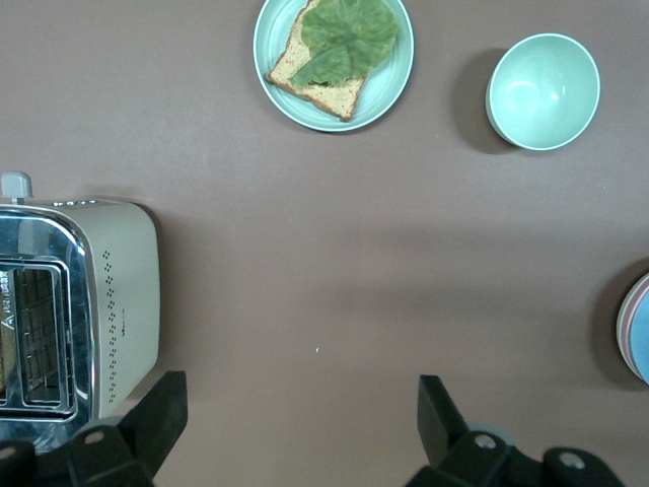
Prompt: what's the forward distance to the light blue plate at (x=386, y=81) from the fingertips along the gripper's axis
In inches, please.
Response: 14.1

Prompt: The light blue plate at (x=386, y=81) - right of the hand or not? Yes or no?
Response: yes

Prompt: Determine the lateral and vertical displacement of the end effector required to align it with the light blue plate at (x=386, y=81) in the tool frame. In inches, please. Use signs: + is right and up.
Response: 3.4, 9.6

